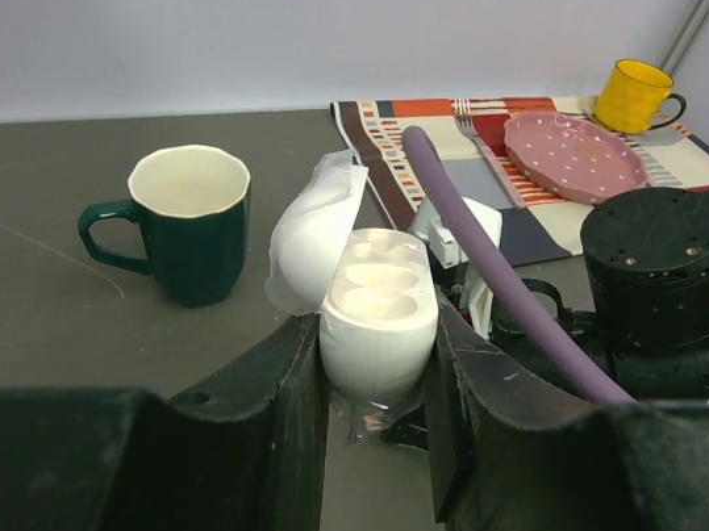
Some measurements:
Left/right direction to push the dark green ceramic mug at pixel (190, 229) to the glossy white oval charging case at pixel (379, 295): right.
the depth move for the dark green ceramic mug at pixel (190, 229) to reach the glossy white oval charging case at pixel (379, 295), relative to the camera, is closer
